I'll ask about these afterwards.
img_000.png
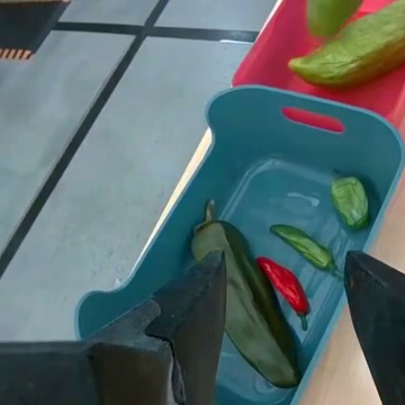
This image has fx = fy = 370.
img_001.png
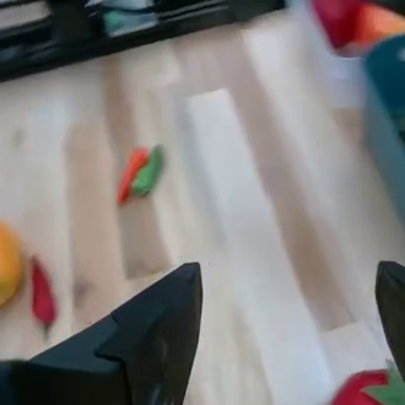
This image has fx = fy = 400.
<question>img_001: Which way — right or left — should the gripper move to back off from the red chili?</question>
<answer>right</answer>
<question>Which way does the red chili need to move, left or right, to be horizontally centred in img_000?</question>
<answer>left</answer>
